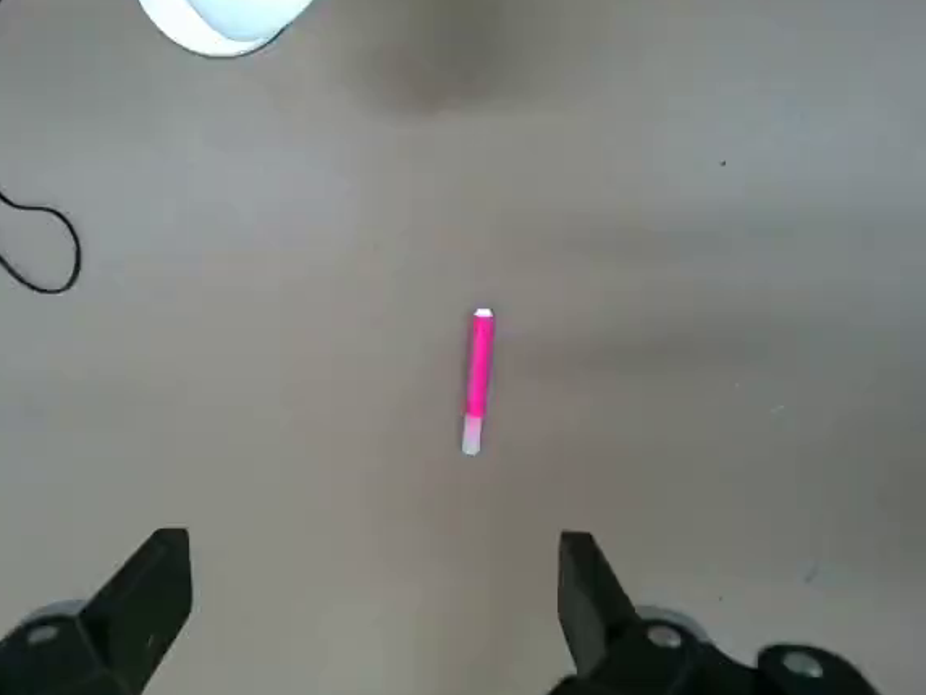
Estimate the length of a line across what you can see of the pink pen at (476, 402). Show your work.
Real size ≈ 13.3 cm
Edges: (472, 455), (484, 310)
Apparent size = √((484 - 472)² + (455 - 310)²) = 145 px
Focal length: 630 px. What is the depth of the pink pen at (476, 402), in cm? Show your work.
Distance = focal length × real size / apparent size = 630 × 13.3 / 145 = 57.8 cm
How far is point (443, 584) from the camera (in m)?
0.60
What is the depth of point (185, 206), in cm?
54.2
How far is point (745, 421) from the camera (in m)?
0.56
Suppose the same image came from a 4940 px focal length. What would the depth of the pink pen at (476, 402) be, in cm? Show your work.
Distance = focal length × real size / apparent size = 4940 × 13.3 / 145 = 453.1 cm
